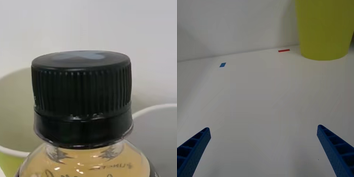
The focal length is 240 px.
depth at point x=147, y=5 - 29.9 centimeters
distance camera to point x=11, y=77 - 39.1 centimeters
Euclidean distance point x=18, y=17 to point x=147, y=5 - 22.7 centimeters
point x=18, y=17 vs point x=162, y=15 nearer camera - point x=162, y=15
